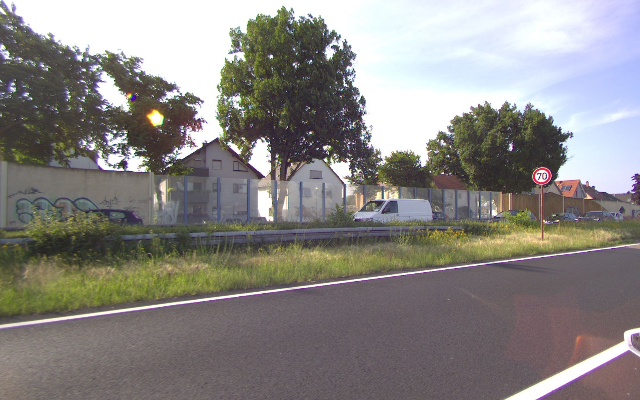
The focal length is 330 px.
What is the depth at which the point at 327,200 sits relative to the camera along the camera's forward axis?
52.2 metres

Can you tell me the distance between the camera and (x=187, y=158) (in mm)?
39926

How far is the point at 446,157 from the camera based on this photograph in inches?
1848

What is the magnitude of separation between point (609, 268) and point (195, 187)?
38.1 m

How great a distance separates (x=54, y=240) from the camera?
21.1 feet

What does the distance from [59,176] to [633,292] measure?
70.1 feet

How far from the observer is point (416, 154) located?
33.7 metres

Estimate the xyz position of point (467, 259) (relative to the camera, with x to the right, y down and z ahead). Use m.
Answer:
(3.77, 1.43, 8.54)

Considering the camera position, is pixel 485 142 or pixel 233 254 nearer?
pixel 233 254

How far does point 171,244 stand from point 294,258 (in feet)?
9.28

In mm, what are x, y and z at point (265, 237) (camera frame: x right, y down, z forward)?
(-1547, 920, 8863)

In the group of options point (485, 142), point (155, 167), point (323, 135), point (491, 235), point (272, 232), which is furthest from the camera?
point (485, 142)

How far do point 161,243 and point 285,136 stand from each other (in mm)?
19512

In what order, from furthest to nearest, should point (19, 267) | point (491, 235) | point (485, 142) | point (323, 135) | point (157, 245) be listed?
point (485, 142) > point (323, 135) > point (491, 235) > point (157, 245) > point (19, 267)

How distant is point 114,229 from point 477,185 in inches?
1698

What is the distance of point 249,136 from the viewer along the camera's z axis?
26800mm

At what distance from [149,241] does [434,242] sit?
7933 millimetres

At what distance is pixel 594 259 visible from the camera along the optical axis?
9063 mm

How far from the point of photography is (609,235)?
45.8 feet

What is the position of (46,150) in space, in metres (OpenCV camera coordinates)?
(-17.62, -3.16, 20.93)

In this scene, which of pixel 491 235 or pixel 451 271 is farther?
pixel 491 235

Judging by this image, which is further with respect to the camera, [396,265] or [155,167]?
[155,167]

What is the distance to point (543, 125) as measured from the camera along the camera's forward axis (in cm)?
3649
